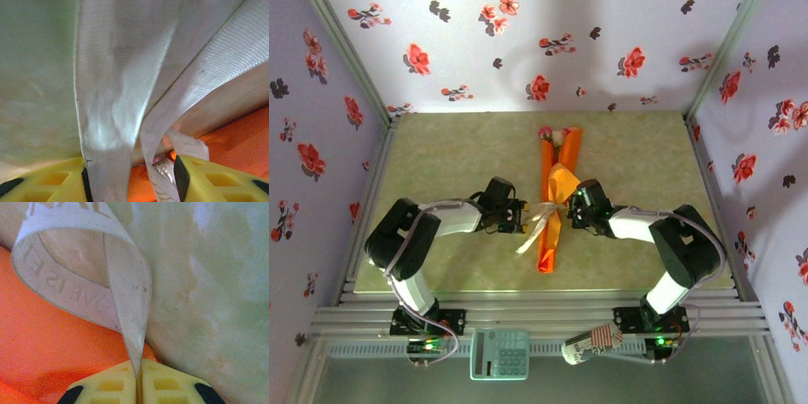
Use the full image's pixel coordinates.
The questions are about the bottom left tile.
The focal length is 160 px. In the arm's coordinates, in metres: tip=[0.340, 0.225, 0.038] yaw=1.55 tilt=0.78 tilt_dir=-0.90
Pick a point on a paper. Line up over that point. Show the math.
Paper: at (46, 345)
Where the gripper would land: (161, 335)
Gap right in the image ≈ -0.059 m
Gap up in the image ≈ -0.005 m
Image right, in the arm's axes = (cos(yaw), sin(yaw)) = (cos(1.55), sin(1.55)) = (0.021, 1.000)
Image up, in the arm's axes = (-sin(yaw), cos(yaw)) = (-1.000, 0.021)
Move = gap right × image right + gap up × image up = -0.059 × (0.021, 1.000) + (-0.005) × (-1.000, 0.021) = (0.004, -0.059) m
Goal = tip + move = (0.340, 0.225) + (0.004, -0.059) = (0.344, 0.166) m
Length of the move = √(0.004² + (-0.059)²) = 0.059 m
Lined up before moving (within 0.02 m)? 0.059 ≥ 0.02, so no
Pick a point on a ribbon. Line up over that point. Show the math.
Ribbon: at (126, 298)
Where the gripper would land: (161, 335)
Gap right in the image ≈ -0.019 m
Gap up in the image ≈ 0.032 m
Image right, in the arm's axes = (cos(yaw), sin(yaw)) = (cos(1.55), sin(1.55)) = (0.021, 1.000)
Image up, in the arm's axes = (-sin(yaw), cos(yaw)) = (-1.000, 0.021)
Move = gap right × image right + gap up × image up = -0.019 × (0.021, 1.000) + 0.032 × (-1.000, 0.021) = (-0.032, -0.018) m
Goal = tip + move = (0.340, 0.225) + (-0.032, -0.018) = (0.308, 0.207) m
Length of the move = √((-0.032)² + (-0.018)²) = 0.037 m
Lined up before moving (within 0.02 m)? 0.037 ≥ 0.02, so no
